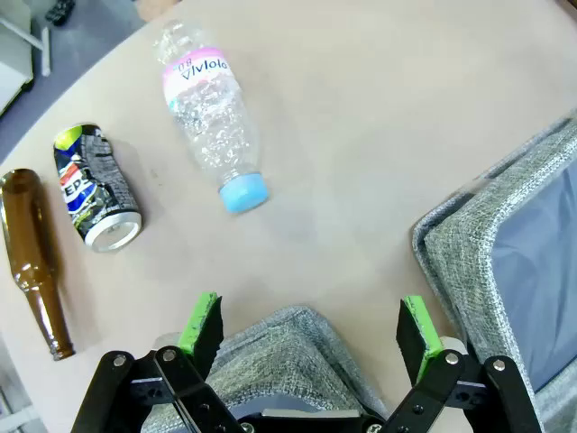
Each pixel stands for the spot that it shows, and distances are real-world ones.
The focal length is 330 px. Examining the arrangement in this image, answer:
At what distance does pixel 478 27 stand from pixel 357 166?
0.190 m

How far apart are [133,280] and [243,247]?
107mm

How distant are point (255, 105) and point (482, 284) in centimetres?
21.2

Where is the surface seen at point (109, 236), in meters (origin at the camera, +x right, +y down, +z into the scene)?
(-0.152, 0.013, 0.250)

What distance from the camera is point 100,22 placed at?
44.56 inches

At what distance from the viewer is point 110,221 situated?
0.229m

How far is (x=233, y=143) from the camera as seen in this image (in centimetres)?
25.1

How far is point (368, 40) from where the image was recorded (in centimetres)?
24.7

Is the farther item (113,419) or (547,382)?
(547,382)

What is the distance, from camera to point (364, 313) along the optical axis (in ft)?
0.755

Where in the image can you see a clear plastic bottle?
(209, 117)

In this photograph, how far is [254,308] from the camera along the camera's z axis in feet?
0.798

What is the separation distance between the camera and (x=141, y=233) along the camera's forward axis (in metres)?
0.264

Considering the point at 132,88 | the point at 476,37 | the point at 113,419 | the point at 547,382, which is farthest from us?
the point at 132,88

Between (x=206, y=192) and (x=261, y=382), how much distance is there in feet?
0.539

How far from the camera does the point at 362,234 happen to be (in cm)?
23.6

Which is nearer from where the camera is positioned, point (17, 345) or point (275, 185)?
point (275, 185)

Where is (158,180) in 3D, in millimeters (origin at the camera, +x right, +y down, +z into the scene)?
(-112, -35, 265)
